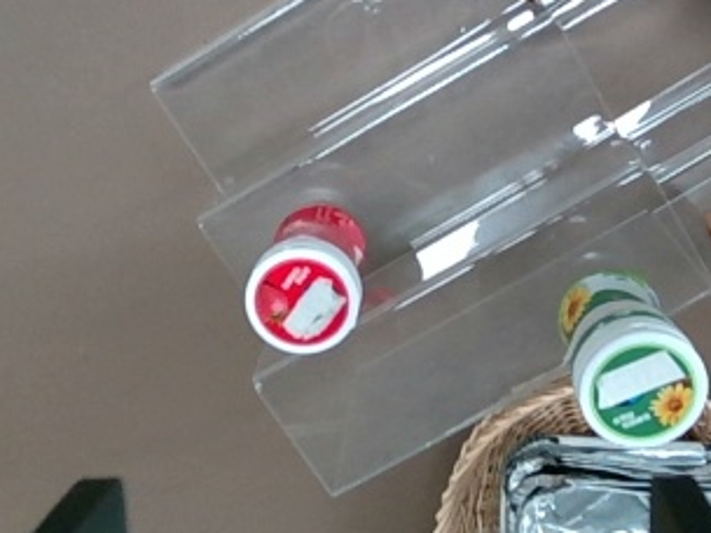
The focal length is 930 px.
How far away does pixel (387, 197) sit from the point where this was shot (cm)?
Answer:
58.7 cm
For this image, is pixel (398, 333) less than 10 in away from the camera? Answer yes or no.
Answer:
No
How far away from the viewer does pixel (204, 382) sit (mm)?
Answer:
647 mm
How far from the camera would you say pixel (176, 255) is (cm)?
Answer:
61.7 cm
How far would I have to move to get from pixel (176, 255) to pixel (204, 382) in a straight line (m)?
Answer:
0.090 m
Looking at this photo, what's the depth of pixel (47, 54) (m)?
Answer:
0.577 m
